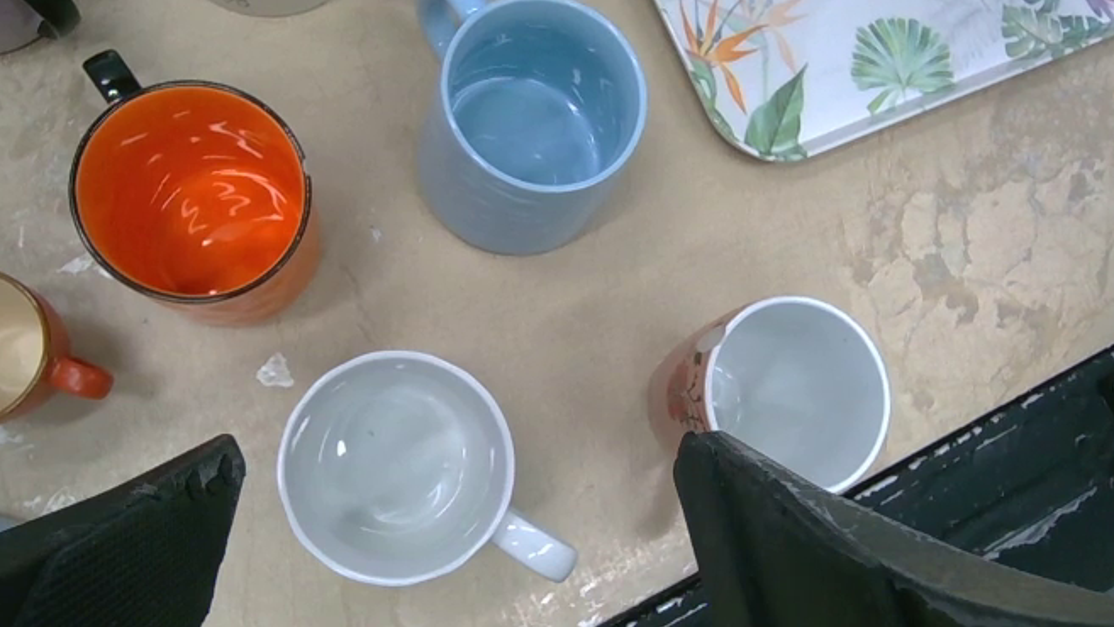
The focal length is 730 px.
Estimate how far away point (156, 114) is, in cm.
28.6
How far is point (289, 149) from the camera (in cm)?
29.3
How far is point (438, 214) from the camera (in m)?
0.368
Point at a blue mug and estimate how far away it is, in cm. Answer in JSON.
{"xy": [540, 105], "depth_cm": 39.0}
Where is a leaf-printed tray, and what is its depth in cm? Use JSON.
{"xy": [843, 17], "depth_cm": 43.4}
